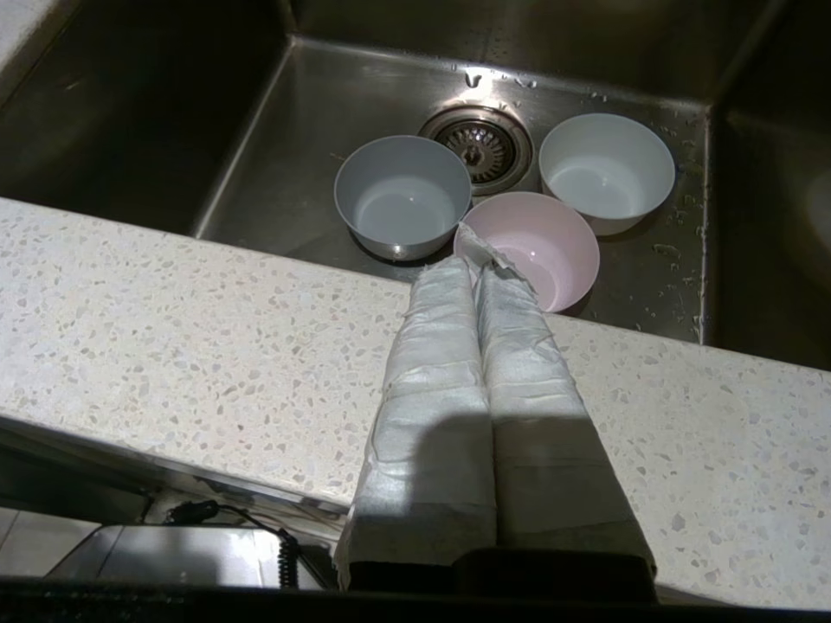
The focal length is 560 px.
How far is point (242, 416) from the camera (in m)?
0.218
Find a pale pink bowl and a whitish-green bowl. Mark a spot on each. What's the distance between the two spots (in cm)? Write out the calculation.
Pale pink bowl: at (535, 246), depth ≈ 48.8 cm
Whitish-green bowl: at (606, 166), depth ≈ 53.5 cm
Offset across the image ≈ 11.4 cm
Depth offset = 53.5 - 48.8 = 4.7 cm
Total distance = √(offset across the image² + depth offset²) = √(11.4² + 4.7²) = 12.3 cm
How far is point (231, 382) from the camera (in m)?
0.224
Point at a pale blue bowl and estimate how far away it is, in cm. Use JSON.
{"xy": [402, 193], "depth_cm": 53.0}
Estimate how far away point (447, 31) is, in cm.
57.1
